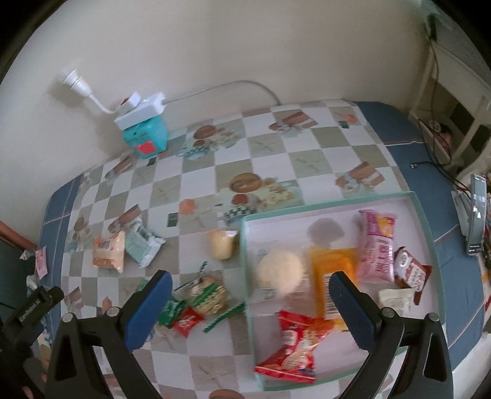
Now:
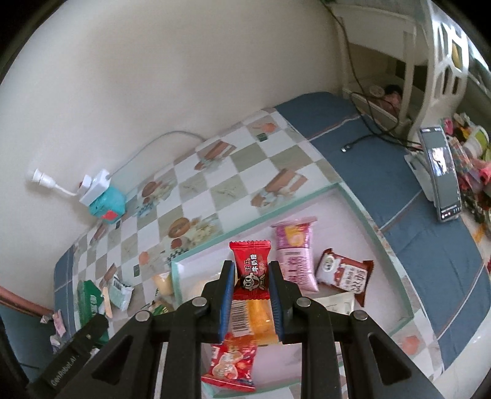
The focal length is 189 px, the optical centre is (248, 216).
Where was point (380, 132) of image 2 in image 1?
[437, 163]
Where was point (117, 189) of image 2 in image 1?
[163, 121]
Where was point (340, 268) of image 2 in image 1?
[410, 265]
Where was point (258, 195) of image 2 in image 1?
[343, 177]
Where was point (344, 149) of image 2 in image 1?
[412, 166]
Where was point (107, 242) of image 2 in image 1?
[131, 178]
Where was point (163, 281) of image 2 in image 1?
[224, 240]
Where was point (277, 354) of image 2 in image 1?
[339, 342]
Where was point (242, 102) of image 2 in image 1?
[329, 84]
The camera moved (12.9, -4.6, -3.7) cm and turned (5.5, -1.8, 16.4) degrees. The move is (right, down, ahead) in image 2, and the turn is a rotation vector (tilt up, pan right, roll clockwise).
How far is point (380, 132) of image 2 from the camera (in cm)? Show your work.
In image 1: (437, 163)
Lens distortion: too large to triangulate
Estimated depth ~ 31.1 cm
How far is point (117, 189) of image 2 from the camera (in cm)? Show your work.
In image 1: (163, 121)
Lens distortion: too large to triangulate
Estimated depth ~ 43.2 cm
